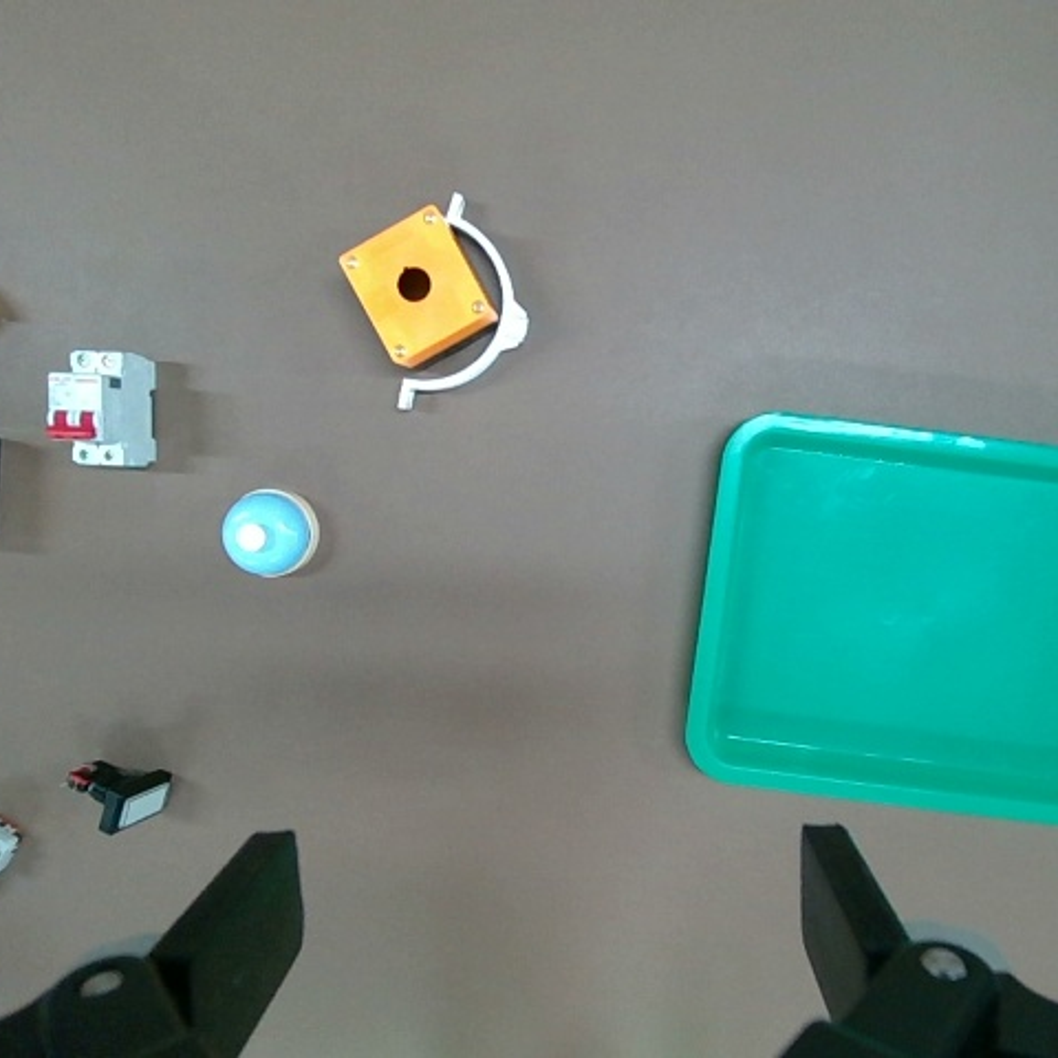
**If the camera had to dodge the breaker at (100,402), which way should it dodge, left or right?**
Right.

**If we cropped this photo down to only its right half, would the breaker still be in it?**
No.

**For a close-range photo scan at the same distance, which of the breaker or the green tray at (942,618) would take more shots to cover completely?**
The green tray.

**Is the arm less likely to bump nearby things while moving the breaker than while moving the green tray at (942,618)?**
Yes.

